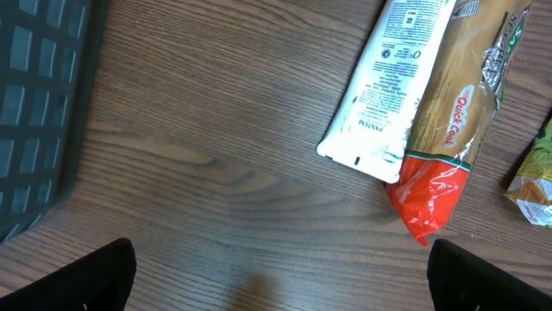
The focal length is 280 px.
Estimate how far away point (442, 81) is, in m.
0.23
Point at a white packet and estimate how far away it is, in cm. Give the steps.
Pixel: (365, 139)
Endpoints: (356, 70), (424, 92)
Size in pixels = √((424 − 356)² + (92 − 70)²) = 71 px
True size ≈ 6.1 cm
Distance from the camera = focal length × true size / size in pixels = 280 × 6.1 / 71 = 24.1 cm
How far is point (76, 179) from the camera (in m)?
0.28
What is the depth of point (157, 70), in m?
0.27
